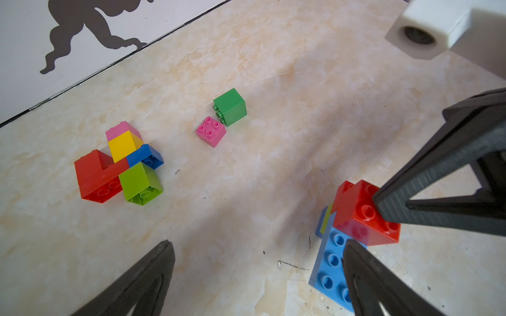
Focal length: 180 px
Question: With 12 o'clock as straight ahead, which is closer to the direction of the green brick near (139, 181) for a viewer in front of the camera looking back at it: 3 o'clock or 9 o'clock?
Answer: 3 o'clock

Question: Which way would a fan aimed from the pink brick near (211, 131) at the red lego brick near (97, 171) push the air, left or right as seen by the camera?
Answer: left

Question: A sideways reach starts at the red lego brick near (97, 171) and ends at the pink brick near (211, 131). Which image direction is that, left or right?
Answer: right

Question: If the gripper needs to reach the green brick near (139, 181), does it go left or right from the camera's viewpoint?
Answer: left

